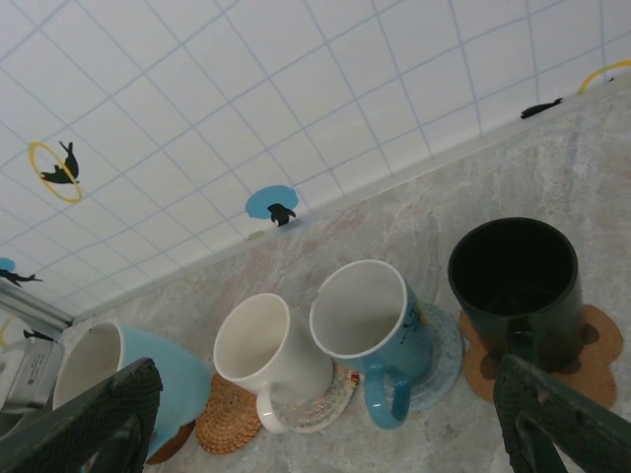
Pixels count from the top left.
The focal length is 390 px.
the woven coaster near column 229, row 426 offset left or right of the fingertips: Left: 102mm.
Cam view up-or-down from the gripper's centerline for the woven coaster near column 229, row 426: Down.
forward gap from fingertips along the gripper's pointing direction to the woven coaster near column 229, row 426: 212mm.
